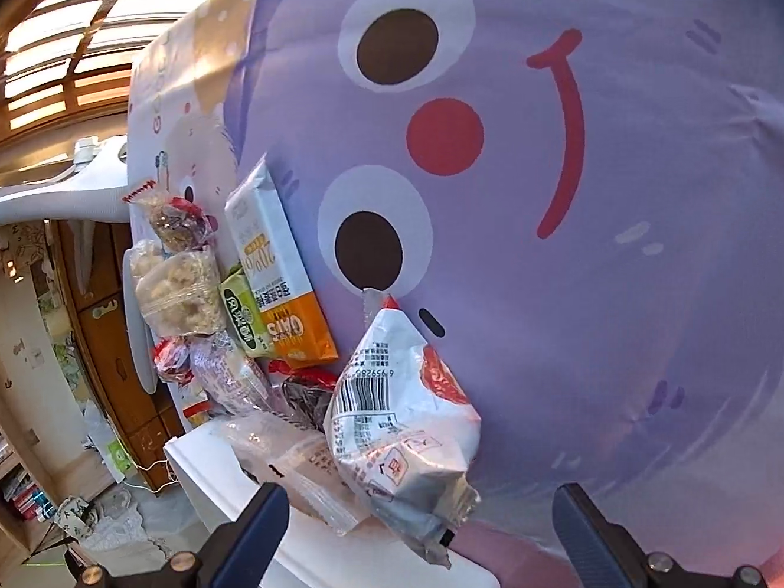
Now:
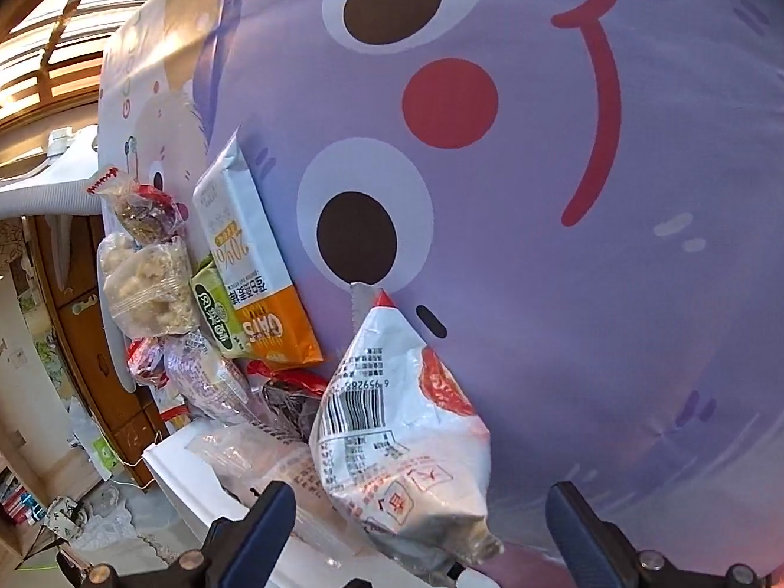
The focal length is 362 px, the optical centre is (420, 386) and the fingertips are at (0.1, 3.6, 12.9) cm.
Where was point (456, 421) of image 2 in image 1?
[452, 408]
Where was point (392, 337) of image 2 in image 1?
[398, 335]
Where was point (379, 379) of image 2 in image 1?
[385, 369]
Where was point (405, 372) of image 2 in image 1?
[408, 365]
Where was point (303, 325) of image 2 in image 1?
[321, 326]
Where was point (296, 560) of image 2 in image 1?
[302, 542]
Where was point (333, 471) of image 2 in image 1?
[343, 443]
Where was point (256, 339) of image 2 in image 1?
[279, 338]
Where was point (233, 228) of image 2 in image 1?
[262, 239]
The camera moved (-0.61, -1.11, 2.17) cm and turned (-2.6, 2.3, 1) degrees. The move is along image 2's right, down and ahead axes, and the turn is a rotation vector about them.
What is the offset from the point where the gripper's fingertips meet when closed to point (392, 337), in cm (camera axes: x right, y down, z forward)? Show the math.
Match in image 1: (398, 335)
Lens distortion: small
With the camera's turn undone = (398, 335) rotated by (2.6, -2.3, -1) degrees = (382, 318)
Disparity in y = 318 − 337 = -19 px
Pixels from centre = 318 − 386 = -68 px
Depth = (focal length × move down − pixels from centre × move ahead) ÷ disparity = (362 × (-1.11) − (-68) × 2.17) ÷ (-19) = (-401.82 − (-147.56)) ÷ (-19) = -254.26 ÷ (-19) = 13.4 cm
Right of the camera = (x − centre x) × depth ÷ focal length = (392 − 420) × 13.4 ÷ 362 = -1.0 cm
Down from the camera = (y − centre y) × depth ÷ focal length = (337 − 386) × 13.4 ÷ 362 = -1.8 cm
Offset = (right, down, depth) − fingertips = (-1.0, -1.8, 13.4) − (0.1, 3.6, 12.9) = (-1.1, -5.4, 0.5) cm
Between the fingers? no
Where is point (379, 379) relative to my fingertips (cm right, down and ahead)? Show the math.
Match in image 1: (385, 369)
Lens distortion: small
With the camera's turn undone = (385, 369) rotated by (2.6, -2.3, -1) degrees = (370, 353)
Disparity in y = 353 − 379 = -26 px
Pixels from centre = 353 − 386 = -33 px
Depth = (focal length × move down − pixels from centre × move ahead) ÷ disparity = (362 × (-1.11) − (-33) × 2.17) ÷ (-26) = (-401.82 − (-71.61)) ÷ (-26) = -330.21 ÷ (-26) = 12.7 cm
Right of the camera = (x − centre x) × depth ÷ focal length = (379 − 420) × 12.7 ÷ 362 = -1.4 cm
Down from the camera = (y − centre y) × depth ÷ focal length = (379 − 386) × 12.7 ÷ 362 = -0.2 cm
Offset = (right, down, depth) − fingertips = (-1.4, -0.2, 12.7) − (0.1, 3.6, 12.9) = (-1.5, -3.8, -0.2) cm
Between the fingers? no
